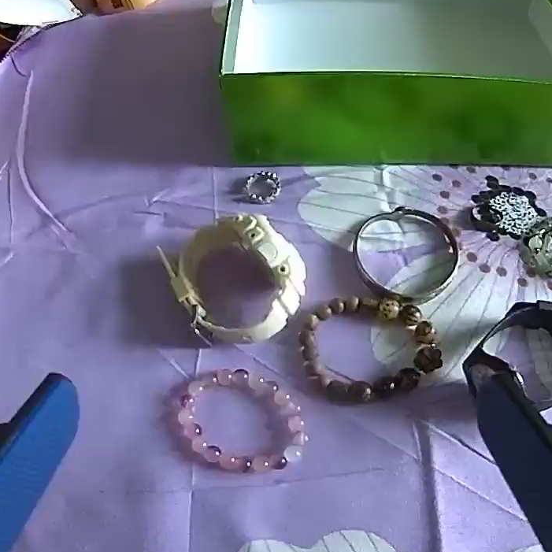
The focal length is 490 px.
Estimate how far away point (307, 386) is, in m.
0.225
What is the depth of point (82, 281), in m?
0.260
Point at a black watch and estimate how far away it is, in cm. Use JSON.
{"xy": [544, 316], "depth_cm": 22.3}
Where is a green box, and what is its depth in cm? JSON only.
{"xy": [364, 49], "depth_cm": 36.0}
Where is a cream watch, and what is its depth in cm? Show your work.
Location: (251, 234)
Opposite edges: (184, 307), (297, 253)
Size in the image = sqrt((297 - 184)**2 + (307 - 253)**2) = 125 px
Actual size ~ 6.1 cm
Distance = focal length * actual size / size in the image = 490 * 6.1 / 125 = 23.9 cm
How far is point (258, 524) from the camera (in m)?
0.189
